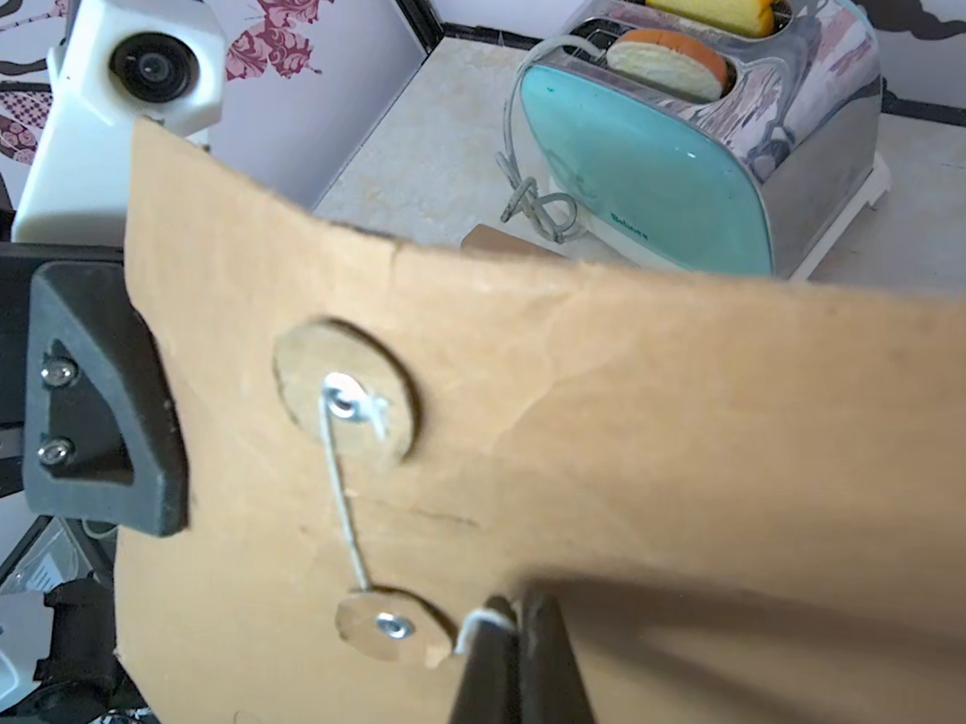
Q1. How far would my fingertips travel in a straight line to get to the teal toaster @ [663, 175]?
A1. 38.7 cm

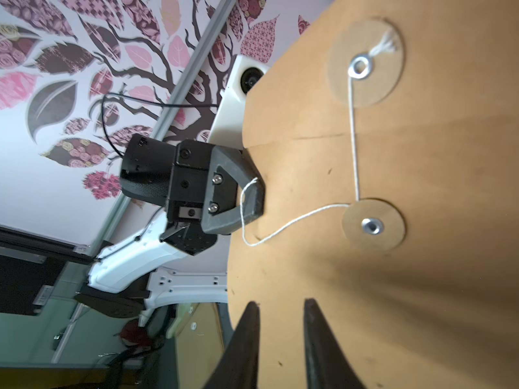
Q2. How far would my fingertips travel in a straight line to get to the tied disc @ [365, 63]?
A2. 9.4 cm

